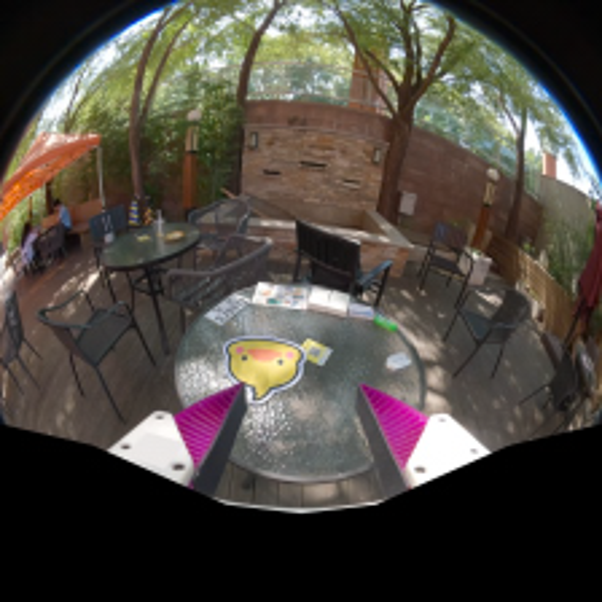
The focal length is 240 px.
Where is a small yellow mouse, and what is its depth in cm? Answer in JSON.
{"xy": [264, 361], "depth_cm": 65.9}
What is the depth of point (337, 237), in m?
1.27
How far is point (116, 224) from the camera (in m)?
1.83
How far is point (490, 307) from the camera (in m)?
2.60
